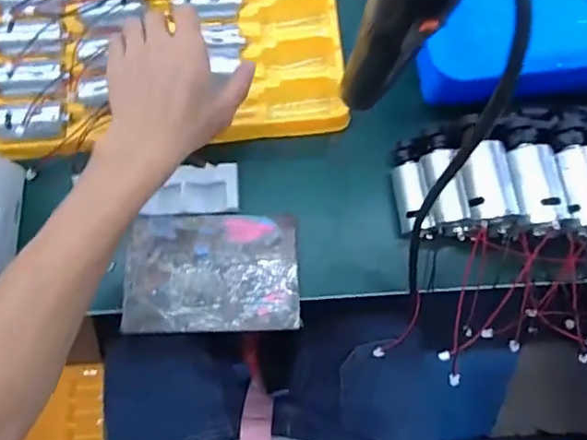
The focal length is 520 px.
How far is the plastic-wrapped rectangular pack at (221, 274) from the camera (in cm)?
45.1
